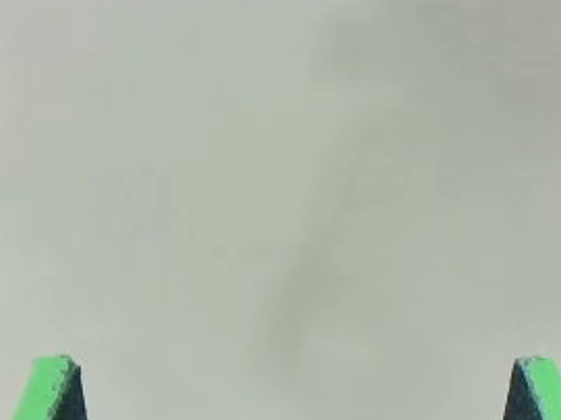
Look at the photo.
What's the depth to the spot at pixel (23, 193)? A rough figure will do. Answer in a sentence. From where the picture was taken, the spot at pixel (23, 193) is about 34 centimetres away.
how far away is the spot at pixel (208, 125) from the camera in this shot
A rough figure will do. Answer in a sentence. The photo places the spot at pixel (208, 125) at a depth of 33 centimetres.
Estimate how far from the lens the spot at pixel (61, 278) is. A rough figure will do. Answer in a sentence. From the viewpoint of this photo, the spot at pixel (61, 278) is 34 centimetres away.
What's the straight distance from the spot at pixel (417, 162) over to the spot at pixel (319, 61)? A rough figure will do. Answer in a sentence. distance from the spot at pixel (417, 162) to the spot at pixel (319, 61) is roughly 6 centimetres
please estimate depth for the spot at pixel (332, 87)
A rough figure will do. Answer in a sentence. In this image, the depth of the spot at pixel (332, 87) is roughly 33 centimetres.
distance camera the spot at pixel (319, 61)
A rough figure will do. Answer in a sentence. The z-distance from the camera to the spot at pixel (319, 61) is 33 centimetres.
